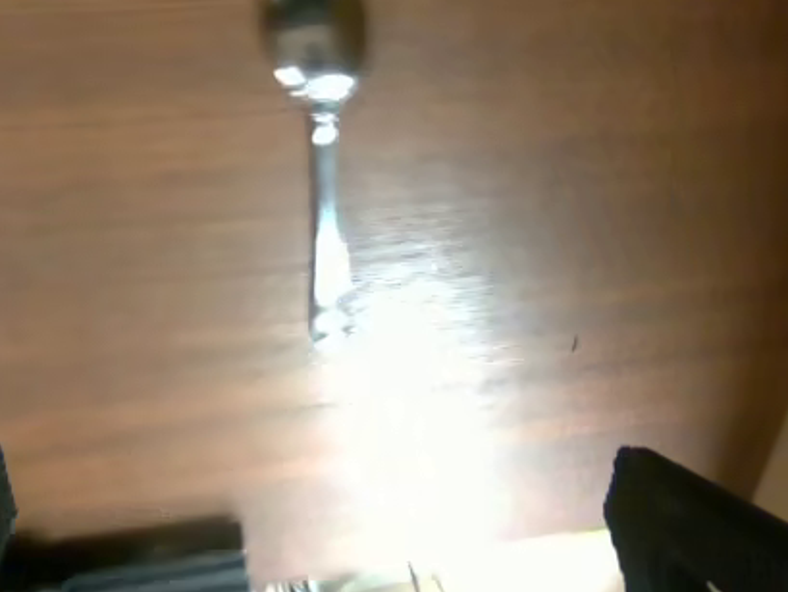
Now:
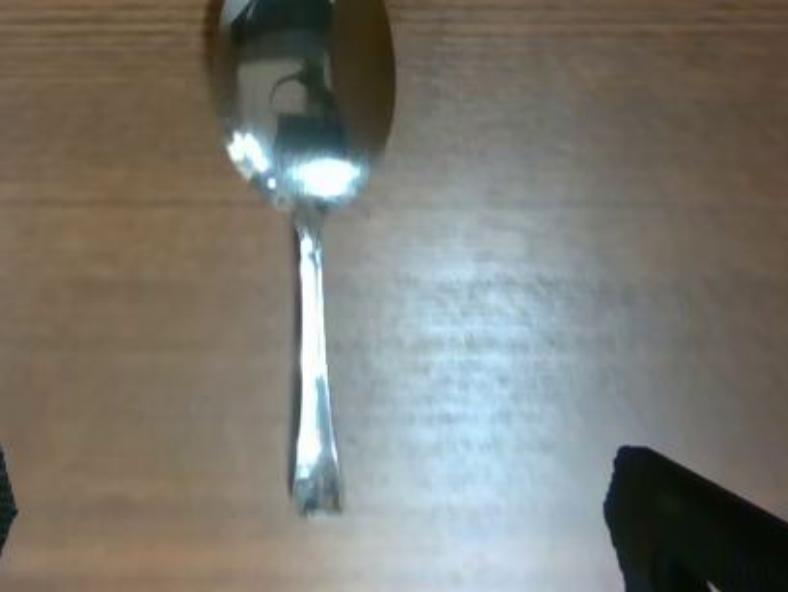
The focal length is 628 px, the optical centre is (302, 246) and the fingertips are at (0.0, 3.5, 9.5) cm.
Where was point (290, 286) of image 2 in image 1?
[303, 166]
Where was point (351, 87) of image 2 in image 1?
[343, 33]
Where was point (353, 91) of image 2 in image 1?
[345, 35]
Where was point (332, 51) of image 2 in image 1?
[333, 17]
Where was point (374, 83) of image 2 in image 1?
[354, 31]
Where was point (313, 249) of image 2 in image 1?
[328, 136]
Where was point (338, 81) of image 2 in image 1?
[335, 33]
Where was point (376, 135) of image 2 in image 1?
[361, 59]
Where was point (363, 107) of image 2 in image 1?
[349, 45]
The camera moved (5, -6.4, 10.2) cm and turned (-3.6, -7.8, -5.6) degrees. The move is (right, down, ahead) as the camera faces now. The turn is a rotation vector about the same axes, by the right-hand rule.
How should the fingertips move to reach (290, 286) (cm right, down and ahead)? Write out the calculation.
In image 1: (303, 166)
Lens distortion: small
Without the rotation = (303, 166) rotated by (3.6, 7.8, 5.6) degrees = (399, 129)
Shift in y = 129 − 286 = -157 px
Pixels from centre = 129 − 246 = -117 px
Depth = (focal length × move down − pixels from centre × move ahead) ÷ shift = (628 × (-6.4) − (-117) × 10.2) ÷ (-157) = (-4019.2 − (-1193.4)) ÷ (-157) = -2825.8 ÷ (-157) = 18.0 cm
Right of the camera = (x − centre x) × depth ÷ focal length = (290 − 302) × 18.0 ÷ 628 = -0.3 cm
Down from the camera = (y − centre y) × depth ÷ focal length = (286 − 246) × 18.0 ÷ 628 = 1.1 cm
From the fingertips = (right, down, depth) − fingertips = (-0.3, 1.1, 18.0) − (0.0, 3.5, 9.5) = (-0.3, -2.4, 8.5) cm
Is that point where the fingertips would close? no
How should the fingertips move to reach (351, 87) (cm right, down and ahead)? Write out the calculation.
In image 1: (343, 33)
Lens distortion: small
Without the rotation = (343, 33) rotated by (3.6, 7.8, 5.6) degrees = (456, -7)
Shift in x = 456 − 351 = 105 px
Pixels from centre = 456 − 302 = 154 px
Depth = (focal length × move right − pixels from centre × move ahead) ÷ shift = (628 × 5 − 154 × 10.2) ÷ 105 = (3140 − 1570.8) ÷ 105 = 1569.2 ÷ 105 = 14.9 cm
Right of the camera = (x − centre x) × depth ÷ focal length = (351 − 302) × 14.9 ÷ 628 = 1.2 cm
Down from the camera = (y − centre y) × depth ÷ focal length = (87 − 246) × 14.9 ÷ 628 = -3.8 cm
From the fingertips = (right, down, depth) − fingertips = (1.2, -3.8, 14.9) − (0.0, 3.5, 9.5) = (1.2, -7.3, 5.4) cm
Is that point where the fingertips would close? no
